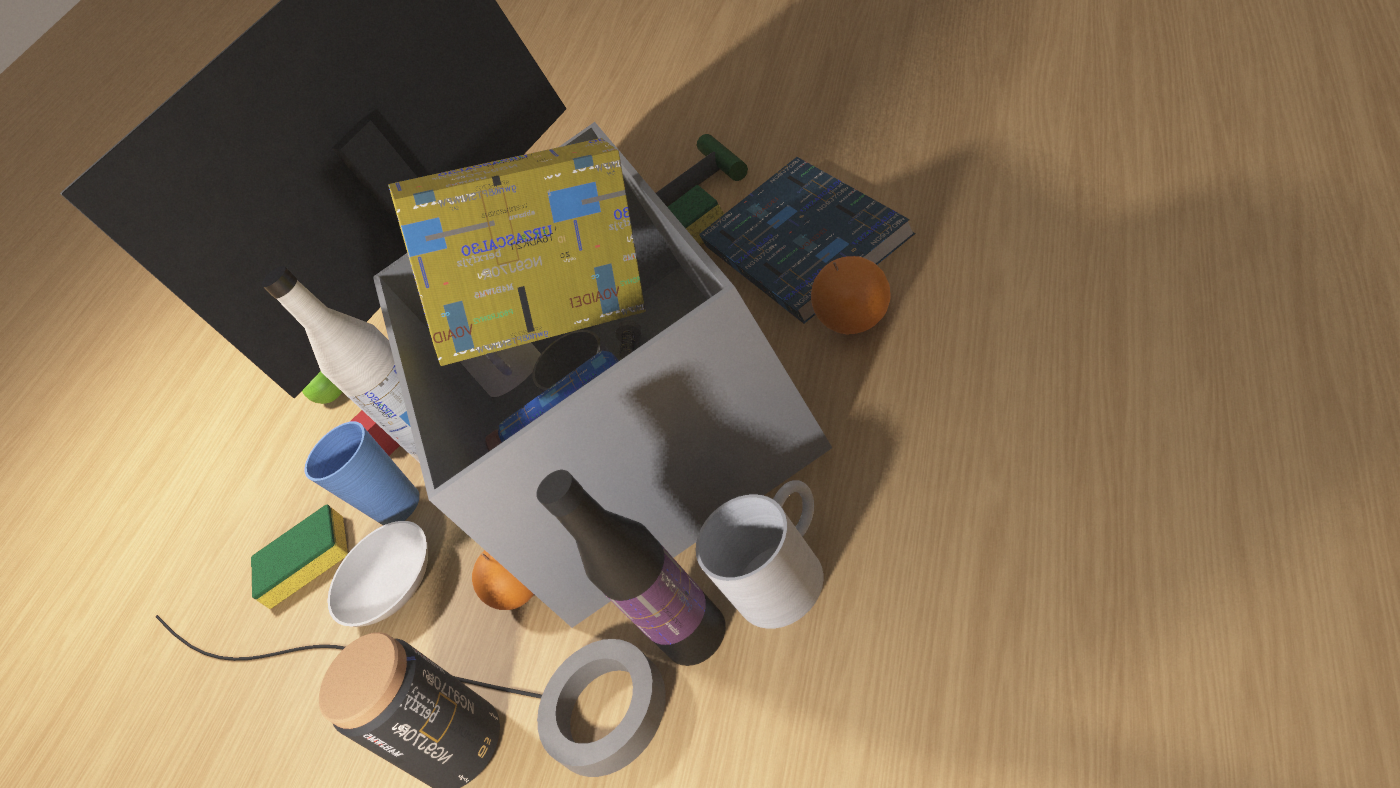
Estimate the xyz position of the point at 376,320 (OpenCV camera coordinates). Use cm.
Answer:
(-49.1, -11.2, 152.0)

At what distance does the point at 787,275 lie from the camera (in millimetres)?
1105

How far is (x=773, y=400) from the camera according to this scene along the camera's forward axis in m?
0.884

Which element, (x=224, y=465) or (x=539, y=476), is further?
(x=224, y=465)

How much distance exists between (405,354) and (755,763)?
51.8 cm

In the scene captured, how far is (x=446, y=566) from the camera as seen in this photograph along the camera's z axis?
1.087 m

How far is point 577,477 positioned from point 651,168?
0.707m

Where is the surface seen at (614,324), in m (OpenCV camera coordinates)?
(-0.105, -0.085, 1.227)

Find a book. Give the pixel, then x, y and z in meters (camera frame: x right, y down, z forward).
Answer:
(802, 233), at (0.117, -0.183, 1.141)

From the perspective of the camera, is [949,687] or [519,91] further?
[519,91]

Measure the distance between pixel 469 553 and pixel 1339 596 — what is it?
0.794 m

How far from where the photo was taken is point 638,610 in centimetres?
79.6

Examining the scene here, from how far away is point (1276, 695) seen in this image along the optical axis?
2.105ft

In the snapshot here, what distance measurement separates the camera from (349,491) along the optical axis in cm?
111.3

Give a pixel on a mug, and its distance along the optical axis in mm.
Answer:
[750, 545], 887 mm

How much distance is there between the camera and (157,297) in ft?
6.570

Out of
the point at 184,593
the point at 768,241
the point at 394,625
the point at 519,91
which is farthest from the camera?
the point at 519,91

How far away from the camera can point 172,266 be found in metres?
1.162

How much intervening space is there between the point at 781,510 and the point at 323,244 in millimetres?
772
